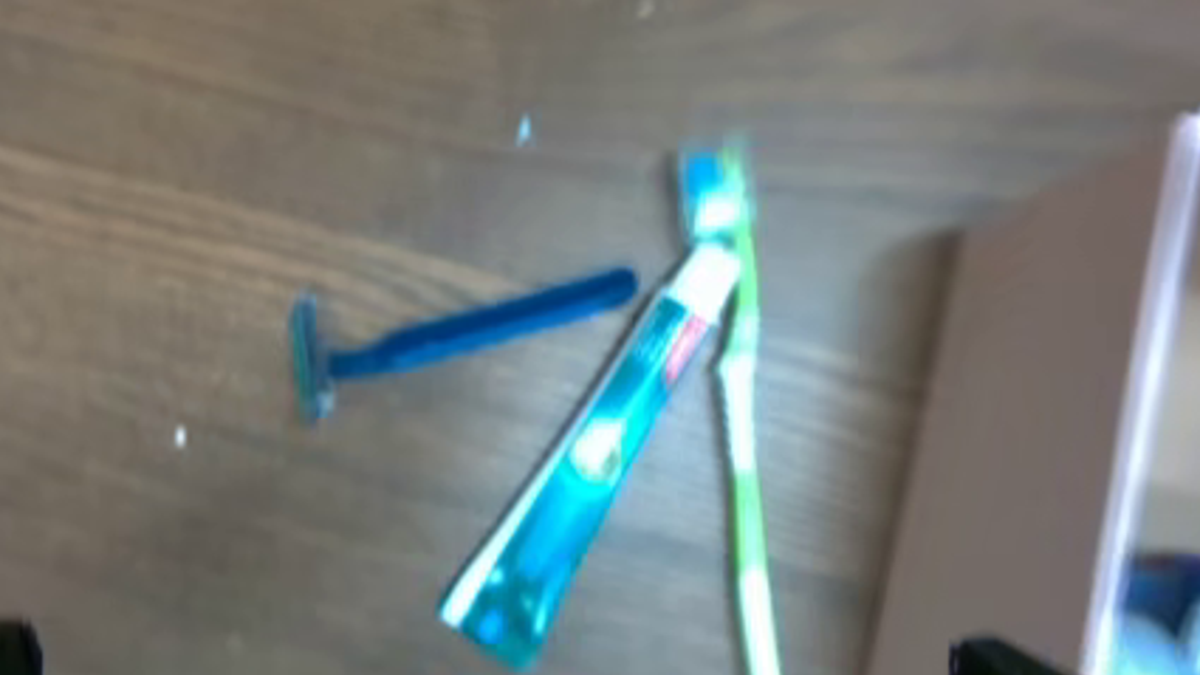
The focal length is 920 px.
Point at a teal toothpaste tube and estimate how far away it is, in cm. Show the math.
Pixel: (501, 605)
Opposite edges: (480, 646), (695, 245)
Size in pixels = sqrt((695 - 480)**2 + (646 - 245)**2) = 455 px
True size ~ 14.6 cm
Depth = focal length * true size / size in pixels = 920 * 14.6 / 455 = 29.5 cm
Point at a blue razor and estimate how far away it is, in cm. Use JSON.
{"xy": [475, 329], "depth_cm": 30.3}
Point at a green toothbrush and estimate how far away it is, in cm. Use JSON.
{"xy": [712, 170], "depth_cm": 30.6}
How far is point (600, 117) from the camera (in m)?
0.319
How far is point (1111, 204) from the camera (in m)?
0.235
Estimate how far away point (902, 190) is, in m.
0.318
